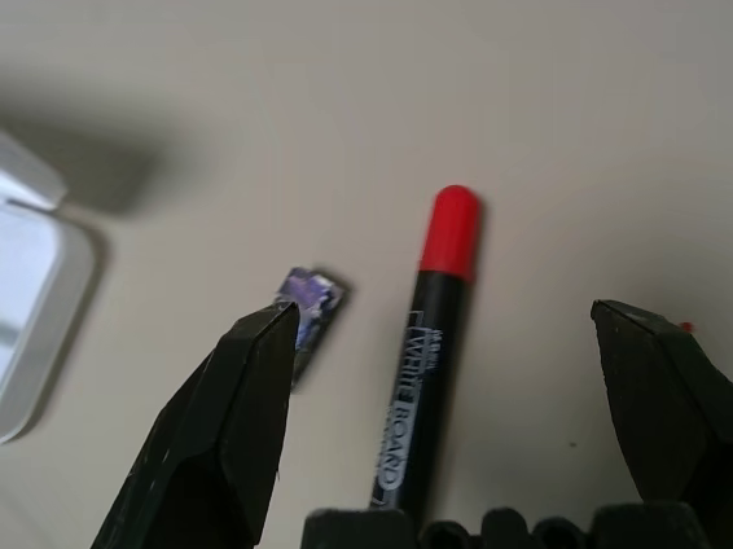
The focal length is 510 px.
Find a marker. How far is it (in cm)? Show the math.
Position in the image: (407, 459)
Opposite edges: (403, 349), (453, 359)
Span in the image = sqrt((453 - 403)^2 + (359 - 349)^2) = 51 px
True span ≈ 1.6 cm
Depth = focal length * true span / span in the image = 510 * 1.6 / 51 = 16.0 cm
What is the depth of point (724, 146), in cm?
17.1
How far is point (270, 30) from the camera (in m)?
0.205
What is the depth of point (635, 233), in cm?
16.9
